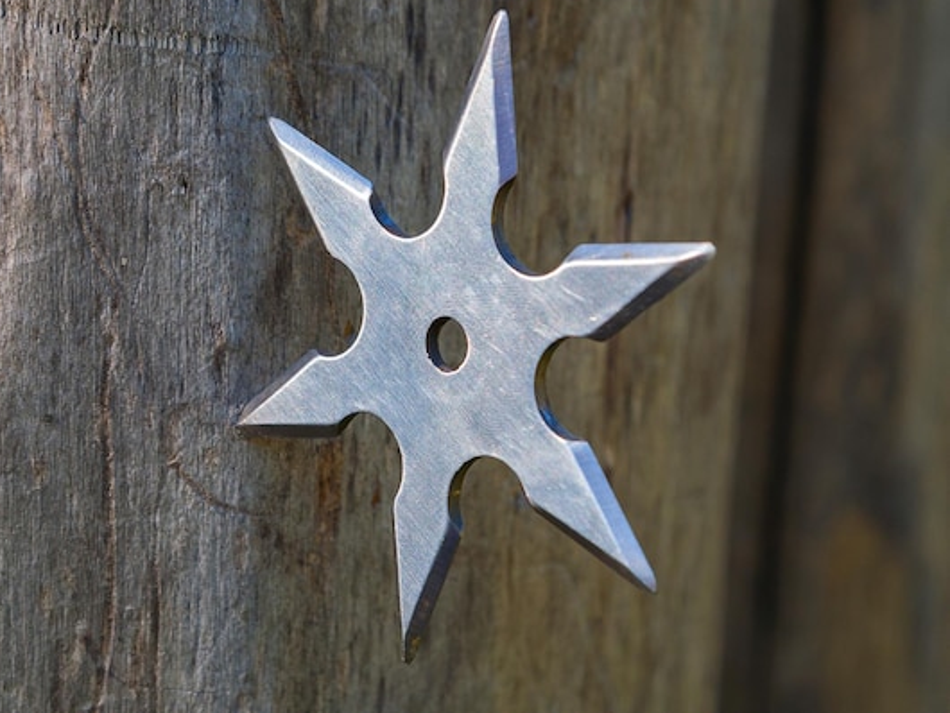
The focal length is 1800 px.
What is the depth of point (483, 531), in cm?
33.8
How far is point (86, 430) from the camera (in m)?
0.300
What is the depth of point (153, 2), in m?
0.292
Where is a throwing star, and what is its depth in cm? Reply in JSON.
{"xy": [492, 335], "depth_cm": 27.3}
